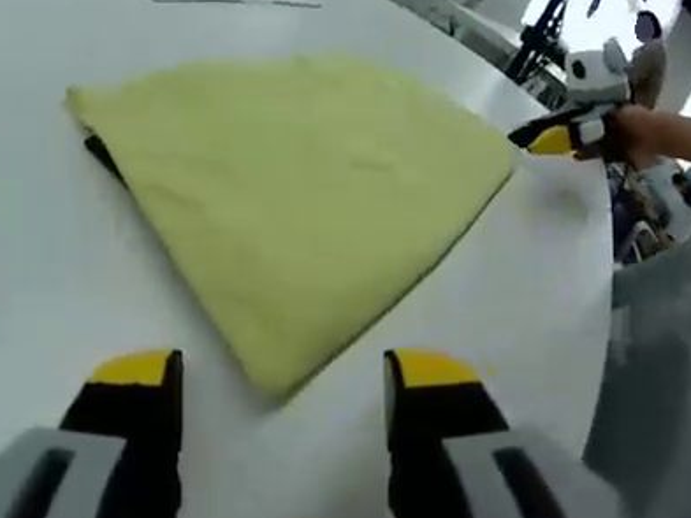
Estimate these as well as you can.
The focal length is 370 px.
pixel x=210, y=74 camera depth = 9.7 inches
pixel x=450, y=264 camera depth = 9.2 inches
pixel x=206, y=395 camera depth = 5.0 inches
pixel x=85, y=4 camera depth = 10.1 inches
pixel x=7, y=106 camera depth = 5.8 inches
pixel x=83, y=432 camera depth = 2.4 inches
